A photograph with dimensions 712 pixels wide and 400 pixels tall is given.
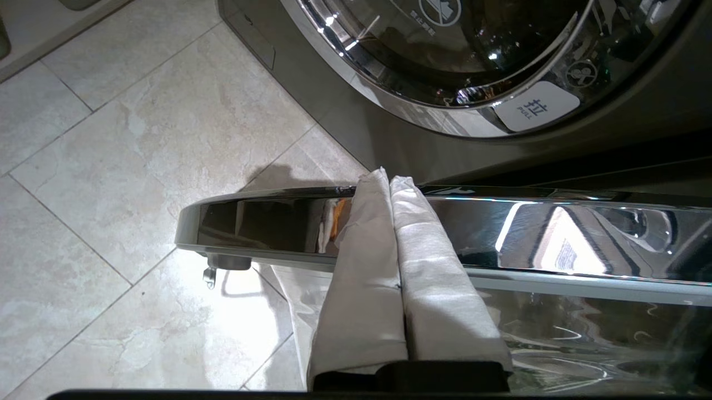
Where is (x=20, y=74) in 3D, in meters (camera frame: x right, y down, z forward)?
(-0.713, -0.276, 0.767)

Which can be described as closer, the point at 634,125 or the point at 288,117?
the point at 634,125

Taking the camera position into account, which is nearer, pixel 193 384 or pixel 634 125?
pixel 634 125

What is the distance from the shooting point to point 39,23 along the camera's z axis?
0.74m

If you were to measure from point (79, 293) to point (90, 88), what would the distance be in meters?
0.45

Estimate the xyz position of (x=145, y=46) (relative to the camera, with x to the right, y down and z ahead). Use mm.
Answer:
(-487, -368, 834)

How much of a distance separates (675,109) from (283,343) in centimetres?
82.5

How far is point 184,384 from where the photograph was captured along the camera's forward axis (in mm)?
793

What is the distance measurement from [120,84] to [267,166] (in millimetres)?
372

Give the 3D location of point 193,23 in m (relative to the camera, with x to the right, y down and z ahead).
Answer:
(-0.390, -0.438, 0.867)

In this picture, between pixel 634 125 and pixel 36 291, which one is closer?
pixel 634 125

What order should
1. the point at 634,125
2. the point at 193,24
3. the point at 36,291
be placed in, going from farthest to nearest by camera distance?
the point at 193,24
the point at 36,291
the point at 634,125

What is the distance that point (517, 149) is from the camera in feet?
1.65

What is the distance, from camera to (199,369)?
0.81m

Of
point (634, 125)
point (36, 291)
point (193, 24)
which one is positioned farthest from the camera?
point (193, 24)

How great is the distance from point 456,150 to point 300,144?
43.5 cm

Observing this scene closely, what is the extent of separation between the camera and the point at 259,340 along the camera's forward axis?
0.85 metres

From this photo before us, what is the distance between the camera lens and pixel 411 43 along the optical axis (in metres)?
0.51

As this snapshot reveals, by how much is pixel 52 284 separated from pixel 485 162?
2.941 feet

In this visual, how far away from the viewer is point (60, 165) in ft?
2.54

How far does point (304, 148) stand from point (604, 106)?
0.68 meters

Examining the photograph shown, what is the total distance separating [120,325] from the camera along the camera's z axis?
77.8 cm

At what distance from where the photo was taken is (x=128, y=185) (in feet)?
2.63
